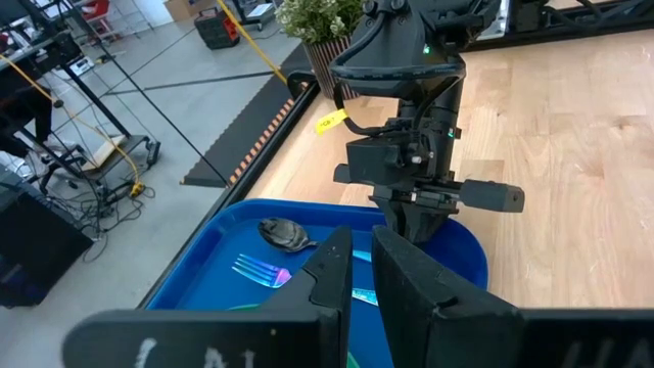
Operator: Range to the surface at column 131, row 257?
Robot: The surface at column 131, row 257 lies at roughly 200 centimetres from the camera.
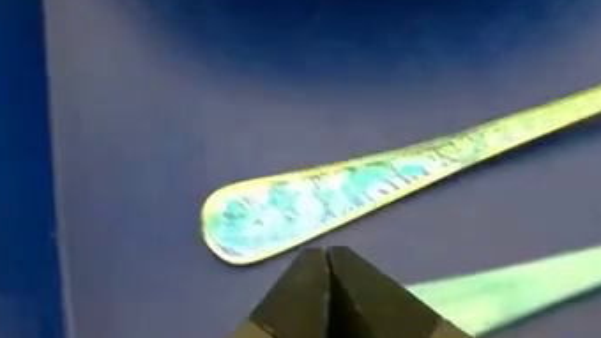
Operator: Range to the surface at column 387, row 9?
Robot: The surface at column 387, row 9 lies at roughly 17 centimetres from the camera.
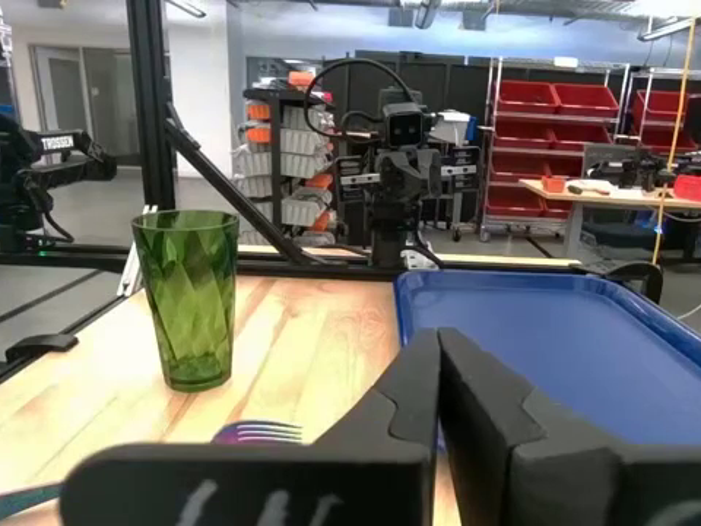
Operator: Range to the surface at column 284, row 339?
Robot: The surface at column 284, row 339 lies at roughly 55 centimetres from the camera.
